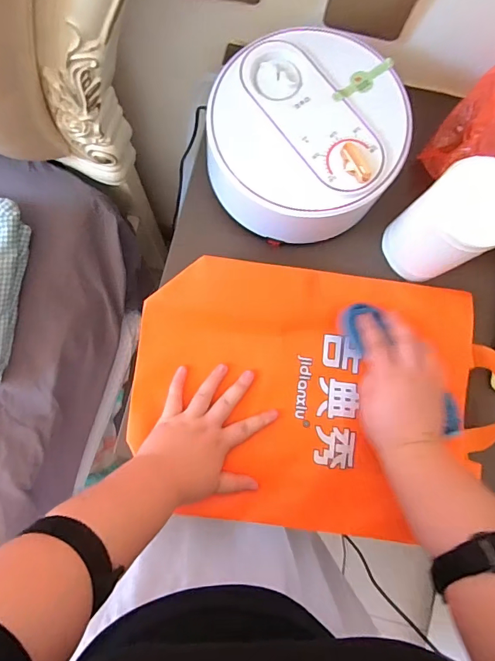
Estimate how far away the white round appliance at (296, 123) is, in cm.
44.0
